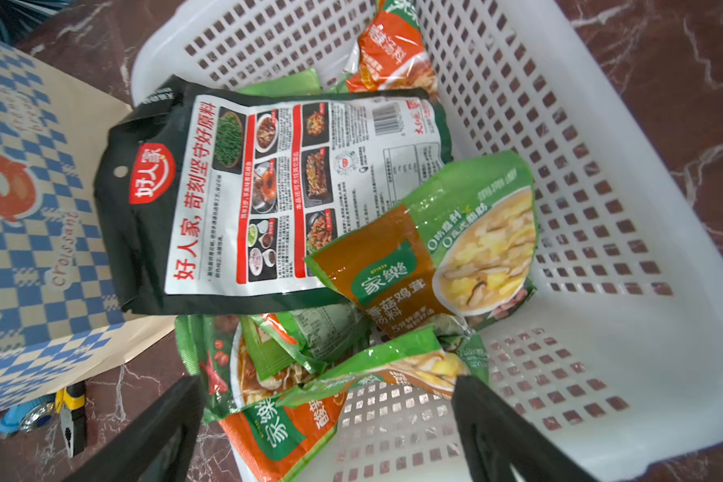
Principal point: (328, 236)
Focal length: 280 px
Express the red logo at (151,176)'s location in a fingertip-centered frame whose axes match the camera (x right, y down, z forward). Units: cm.
=> (-12.6, -8.8, 10.3)
What would the camera-frame (x right, y down, z forward) coordinates of the orange-edged packet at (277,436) be, in cm, if you shifted the origin to the gripper's fingertips?
=> (-3.3, 7.4, 8.5)
